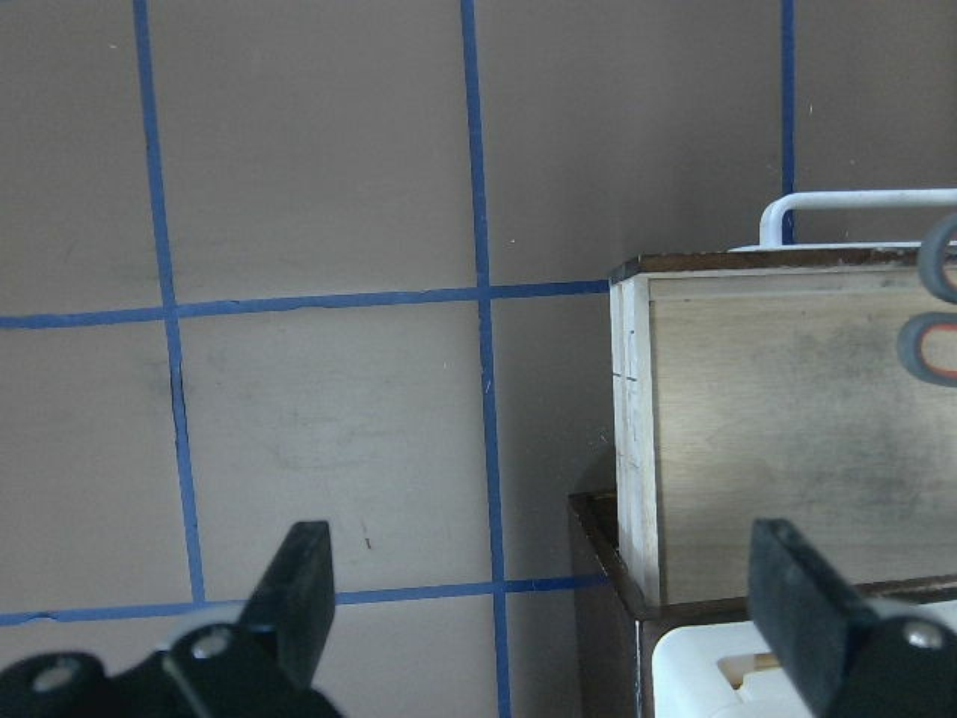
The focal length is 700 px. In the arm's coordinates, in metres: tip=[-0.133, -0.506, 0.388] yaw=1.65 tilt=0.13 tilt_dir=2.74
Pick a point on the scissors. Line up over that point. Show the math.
Scissors: at (932, 258)
Going straight down, the gripper lands at: (488, 360)
Gap right in the image ≈ 0.234 m
Gap up in the image ≈ 0.068 m
Image right, in the arm's axes = (cos(yaw), sin(yaw)) = (cos(1.65), sin(1.65)) = (-0.079, 0.997)
Image up, in the arm's axes = (-sin(yaw), cos(yaw)) = (-0.997, -0.079)
Move = gap right * image right + gap up * image up = 0.234 * (-0.079, 0.997) + 0.068 * (-0.997, -0.079) = (-0.086, 0.228) m
Target = tip + move = (-0.133, -0.506) + (-0.086, 0.228) = (-0.219, -0.278) m
Length of the move = sqrt((-0.086)^2 + 0.228^2) = 0.244 m
Lined up before the move (within 0.02 m)? 0.244 >= 0.02, so no
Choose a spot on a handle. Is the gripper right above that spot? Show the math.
Handle: at (859, 198)
Going straight down, the gripper lands at: (488, 360)
Gap right in the image ≈ 0.206 m
Gap up in the image ≈ 0.102 m
Image right, in the arm's axes = (cos(yaw), sin(yaw)) = (cos(1.65), sin(1.65)) = (-0.079, 0.997)
Image up, in the arm's axes = (-sin(yaw), cos(yaw)) = (-0.997, -0.079)
Move = gap right * image right + gap up * image up = 0.206 * (-0.079, 0.997) + 0.102 * (-0.997, -0.079) = (-0.118, 0.197) m
Target = tip + move = (-0.133, -0.506) + (-0.118, 0.197) = (-0.251, -0.309) m
Length of the move = sqrt((-0.118)^2 + 0.197^2) = 0.230 m
Lined up (within 0.02 m)? 0.230 >= 0.02, so no
